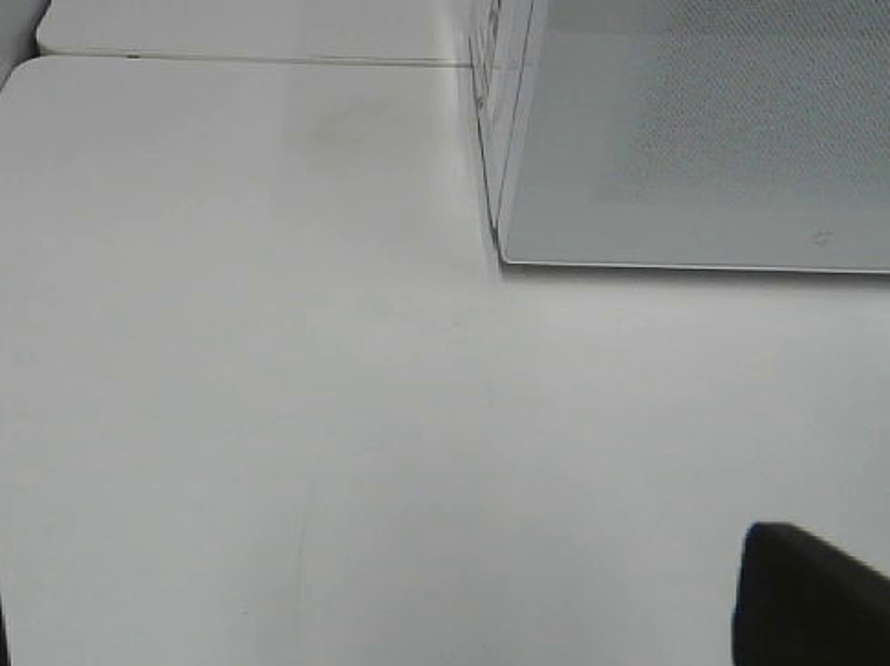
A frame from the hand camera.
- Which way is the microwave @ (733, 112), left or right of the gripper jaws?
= right
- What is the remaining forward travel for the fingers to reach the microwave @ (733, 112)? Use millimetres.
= 357
